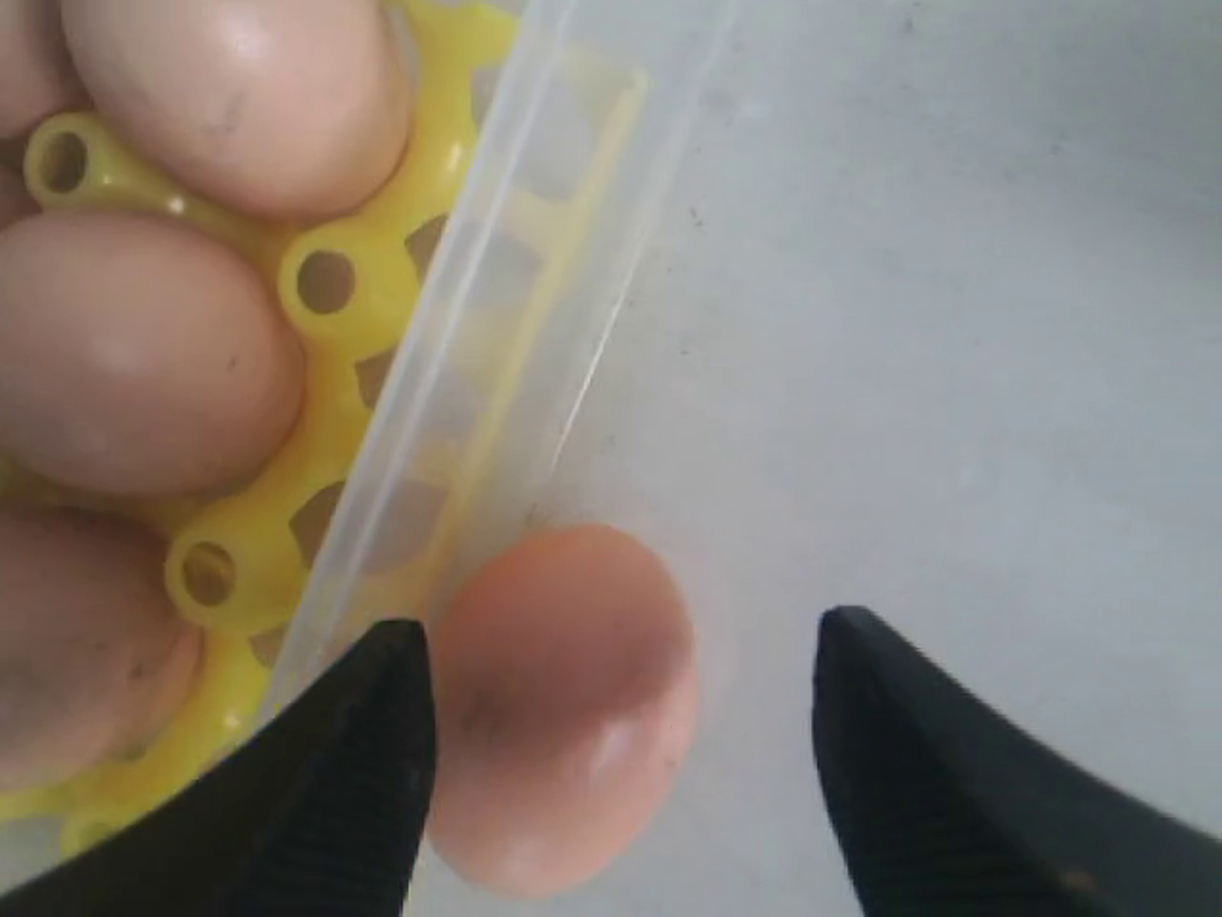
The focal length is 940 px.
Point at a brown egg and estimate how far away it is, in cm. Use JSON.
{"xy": [100, 660], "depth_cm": 13.9}
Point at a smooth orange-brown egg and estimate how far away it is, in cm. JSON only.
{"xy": [41, 85], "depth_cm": 13.8}
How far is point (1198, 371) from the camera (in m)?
0.15
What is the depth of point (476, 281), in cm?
15.8
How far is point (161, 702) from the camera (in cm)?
14.8
